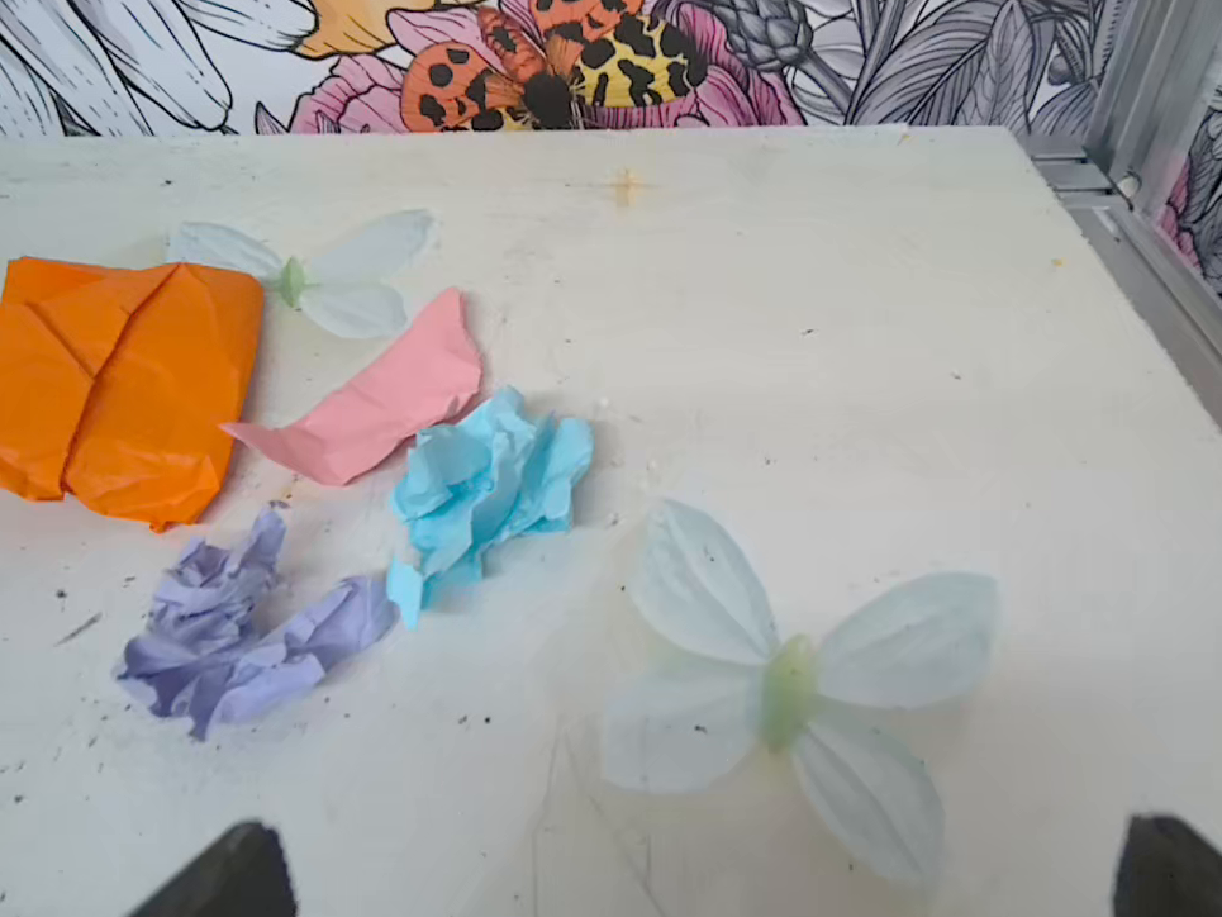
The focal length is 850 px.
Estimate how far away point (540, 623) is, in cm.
23.1
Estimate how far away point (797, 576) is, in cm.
24.5
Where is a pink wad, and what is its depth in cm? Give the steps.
Position in the image: (418, 383)
Edge pixels: (274, 461), (472, 341)
Size in pixels = √((472 - 274)² + (461 - 341)²) = 232 px
Physical size ≈ 7.3 cm
Distance = focal length × physical size / size in pixels = 850 × 7.3 / 232 = 26.7 cm
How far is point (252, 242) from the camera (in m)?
0.347
